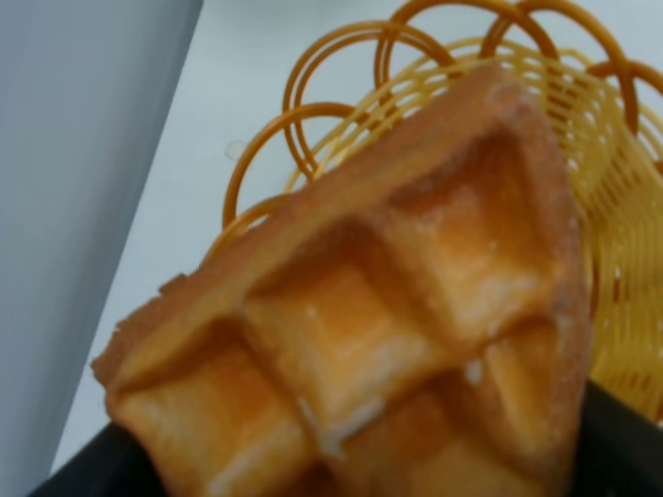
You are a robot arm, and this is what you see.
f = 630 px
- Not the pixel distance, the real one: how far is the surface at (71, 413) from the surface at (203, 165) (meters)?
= 0.108
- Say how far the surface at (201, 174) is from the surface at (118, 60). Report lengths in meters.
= 0.044
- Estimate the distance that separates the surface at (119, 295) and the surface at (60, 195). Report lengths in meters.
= 0.039
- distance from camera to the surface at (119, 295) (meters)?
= 0.220
